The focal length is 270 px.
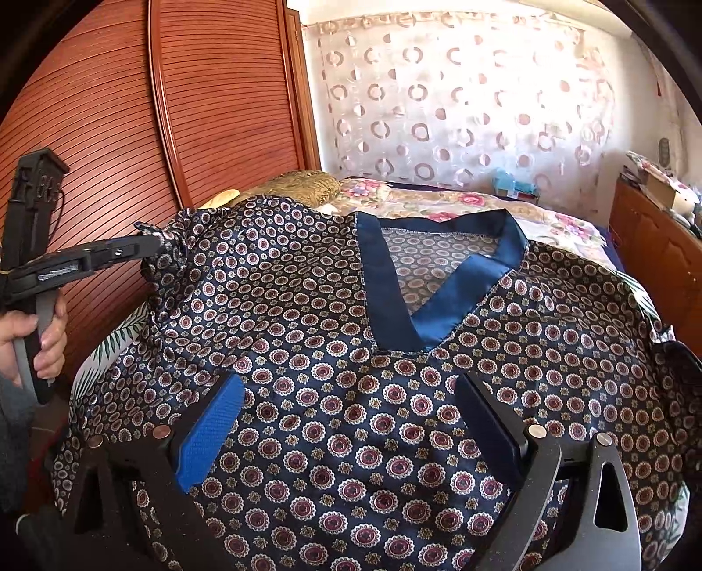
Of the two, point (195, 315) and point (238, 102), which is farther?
point (238, 102)

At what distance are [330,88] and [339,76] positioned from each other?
13.9cm

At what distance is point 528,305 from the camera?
0.218m

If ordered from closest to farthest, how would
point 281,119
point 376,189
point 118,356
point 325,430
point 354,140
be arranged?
point 325,430 → point 118,356 → point 281,119 → point 376,189 → point 354,140

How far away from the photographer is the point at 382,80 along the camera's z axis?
1528 millimetres

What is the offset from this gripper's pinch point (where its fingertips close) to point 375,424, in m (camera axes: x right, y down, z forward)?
(0.017, 0.042, 0.031)

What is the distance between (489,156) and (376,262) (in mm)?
1875

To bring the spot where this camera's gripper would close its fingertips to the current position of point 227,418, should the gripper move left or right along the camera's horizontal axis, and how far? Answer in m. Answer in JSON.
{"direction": "left", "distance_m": 0.047}

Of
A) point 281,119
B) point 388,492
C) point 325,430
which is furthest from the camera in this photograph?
point 281,119

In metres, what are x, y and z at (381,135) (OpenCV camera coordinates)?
(0.262, -1.285, 1.835)

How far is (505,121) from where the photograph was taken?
1.339 meters

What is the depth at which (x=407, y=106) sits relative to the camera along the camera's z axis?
1.590 meters

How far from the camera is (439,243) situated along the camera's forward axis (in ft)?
1.085

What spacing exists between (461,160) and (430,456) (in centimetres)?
206.2

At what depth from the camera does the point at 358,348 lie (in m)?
0.213

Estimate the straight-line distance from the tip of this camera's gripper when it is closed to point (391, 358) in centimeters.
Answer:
7.7

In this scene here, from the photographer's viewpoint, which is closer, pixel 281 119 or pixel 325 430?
pixel 325 430

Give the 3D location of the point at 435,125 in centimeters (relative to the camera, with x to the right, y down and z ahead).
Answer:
(63.5, -127.0, 160.0)

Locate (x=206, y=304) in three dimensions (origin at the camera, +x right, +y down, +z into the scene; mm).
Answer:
(-158, 5, 276)

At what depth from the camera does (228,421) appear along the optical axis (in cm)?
9.0

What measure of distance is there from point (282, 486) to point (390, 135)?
7.223ft

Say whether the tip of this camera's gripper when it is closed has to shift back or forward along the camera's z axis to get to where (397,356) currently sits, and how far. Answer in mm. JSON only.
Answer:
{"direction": "forward", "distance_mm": 71}

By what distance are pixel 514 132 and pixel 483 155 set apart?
1.032 feet

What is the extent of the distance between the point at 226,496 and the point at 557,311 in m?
0.321

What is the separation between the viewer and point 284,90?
39.05 inches

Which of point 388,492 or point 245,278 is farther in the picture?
point 245,278

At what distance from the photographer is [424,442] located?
0.145 m
